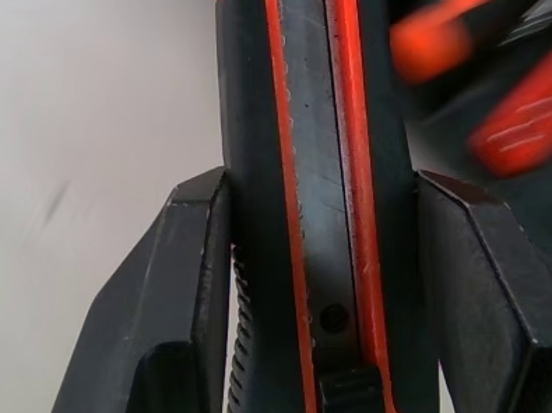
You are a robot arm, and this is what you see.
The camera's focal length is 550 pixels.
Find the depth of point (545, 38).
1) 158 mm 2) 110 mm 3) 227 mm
1) 158 mm
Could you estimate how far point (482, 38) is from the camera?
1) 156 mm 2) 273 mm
1) 156 mm
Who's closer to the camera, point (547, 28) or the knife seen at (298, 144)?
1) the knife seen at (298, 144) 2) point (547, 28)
1) the knife seen at (298, 144)
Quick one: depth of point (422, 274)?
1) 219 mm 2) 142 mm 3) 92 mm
3) 92 mm
